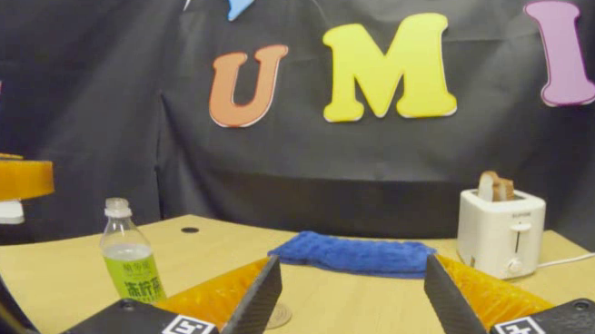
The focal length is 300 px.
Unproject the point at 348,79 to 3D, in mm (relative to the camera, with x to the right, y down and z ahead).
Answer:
(128, -258, 720)

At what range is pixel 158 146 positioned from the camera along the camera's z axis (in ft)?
3.518

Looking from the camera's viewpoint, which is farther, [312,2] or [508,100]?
[312,2]

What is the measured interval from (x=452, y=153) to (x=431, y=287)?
1.769ft

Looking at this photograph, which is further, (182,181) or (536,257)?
(182,181)

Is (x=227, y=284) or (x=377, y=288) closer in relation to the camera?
(x=227, y=284)

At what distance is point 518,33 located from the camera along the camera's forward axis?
461 mm

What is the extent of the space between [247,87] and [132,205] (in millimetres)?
670

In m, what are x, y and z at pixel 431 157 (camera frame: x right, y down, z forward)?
(0.299, -0.019, 0.605)

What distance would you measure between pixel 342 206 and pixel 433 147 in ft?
0.920

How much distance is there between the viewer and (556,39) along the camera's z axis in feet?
1.282

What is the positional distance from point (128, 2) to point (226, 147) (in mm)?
934

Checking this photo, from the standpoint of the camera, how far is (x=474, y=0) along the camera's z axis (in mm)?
526

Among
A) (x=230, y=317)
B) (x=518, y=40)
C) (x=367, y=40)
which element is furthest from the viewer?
(x=367, y=40)

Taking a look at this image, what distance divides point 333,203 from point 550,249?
540 millimetres

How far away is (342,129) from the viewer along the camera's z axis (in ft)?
2.372

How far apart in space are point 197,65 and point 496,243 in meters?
1.153

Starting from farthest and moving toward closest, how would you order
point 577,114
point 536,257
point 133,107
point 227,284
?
point 133,107 > point 577,114 > point 536,257 > point 227,284

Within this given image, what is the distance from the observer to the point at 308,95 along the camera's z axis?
2.554 feet

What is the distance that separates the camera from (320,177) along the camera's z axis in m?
0.745

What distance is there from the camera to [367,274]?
1.669 feet

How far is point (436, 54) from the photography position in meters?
0.593

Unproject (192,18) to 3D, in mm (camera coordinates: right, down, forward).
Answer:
(-528, -741, 1132)
